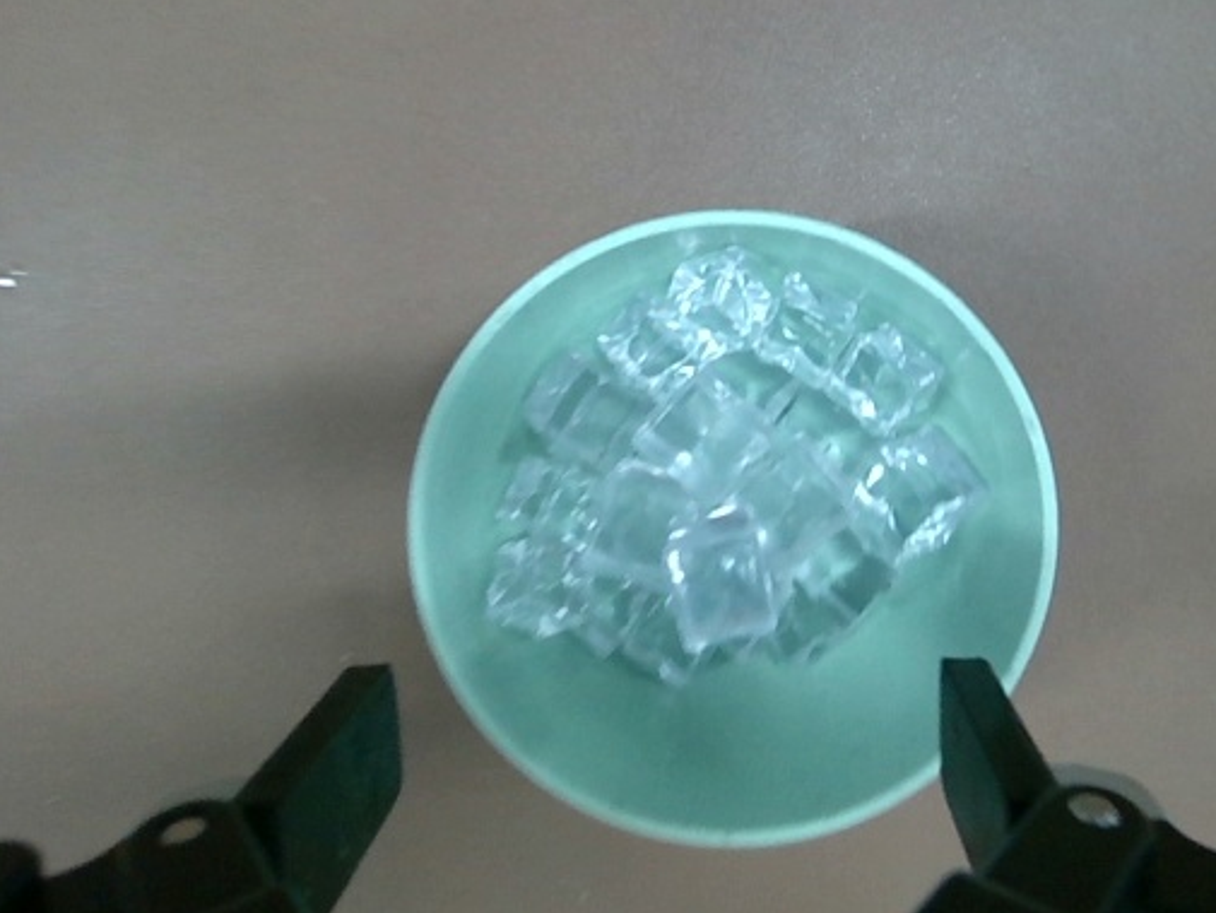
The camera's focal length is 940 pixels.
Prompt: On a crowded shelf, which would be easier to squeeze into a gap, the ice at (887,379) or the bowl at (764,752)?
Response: The ice

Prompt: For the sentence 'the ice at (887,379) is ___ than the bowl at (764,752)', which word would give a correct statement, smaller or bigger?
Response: Smaller

